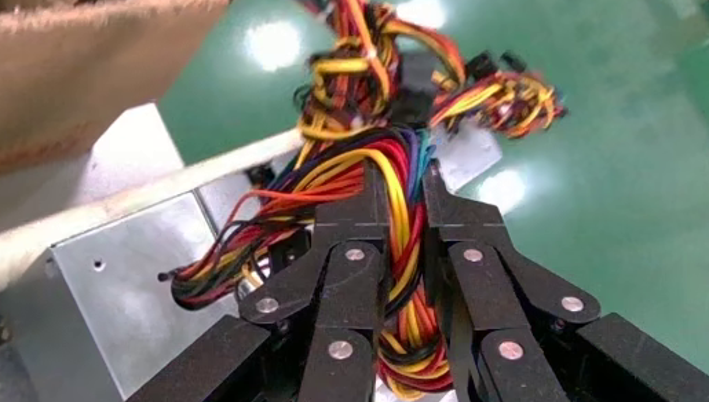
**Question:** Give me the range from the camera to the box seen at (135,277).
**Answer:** 0.29 metres

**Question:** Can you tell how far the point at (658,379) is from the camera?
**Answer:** 0.09 metres

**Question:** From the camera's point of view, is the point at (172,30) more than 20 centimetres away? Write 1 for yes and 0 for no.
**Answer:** 1

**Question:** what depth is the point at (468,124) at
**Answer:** 0.44 metres

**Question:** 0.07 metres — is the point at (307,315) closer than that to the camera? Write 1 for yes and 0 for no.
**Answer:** 0

